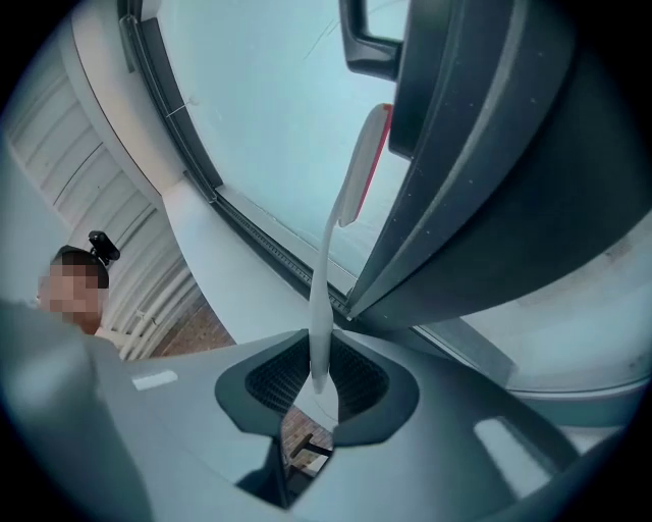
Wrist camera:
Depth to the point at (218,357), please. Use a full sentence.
Judging by eye, the point at (218,357) is 5.6 centimeters from the camera.

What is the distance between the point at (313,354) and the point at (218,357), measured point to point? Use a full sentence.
The real-world distance between the point at (313,354) and the point at (218,357) is approximately 5.9 centimeters.

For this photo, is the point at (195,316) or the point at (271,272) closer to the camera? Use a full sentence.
Looking at the point at (195,316) and the point at (271,272), the camera sits closer to the point at (271,272).

